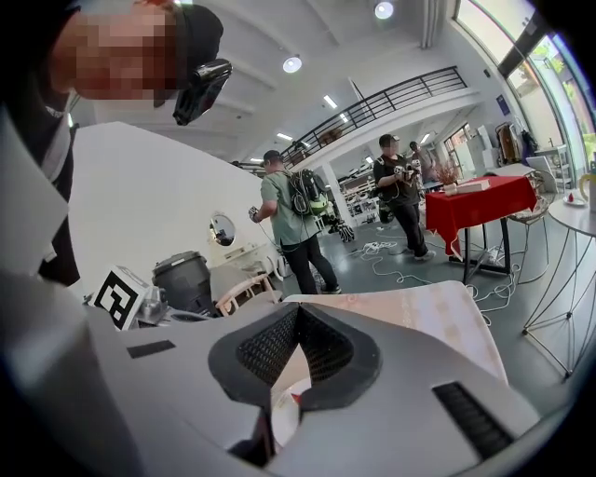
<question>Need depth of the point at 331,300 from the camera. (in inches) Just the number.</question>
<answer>17.5</answer>
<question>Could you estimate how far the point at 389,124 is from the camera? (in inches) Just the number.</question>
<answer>110.0</answer>
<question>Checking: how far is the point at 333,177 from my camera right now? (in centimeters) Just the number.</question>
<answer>415.1</answer>
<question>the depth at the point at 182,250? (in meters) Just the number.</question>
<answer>1.640</answer>
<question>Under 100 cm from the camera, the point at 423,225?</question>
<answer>no</answer>
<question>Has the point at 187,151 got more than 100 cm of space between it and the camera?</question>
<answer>yes</answer>
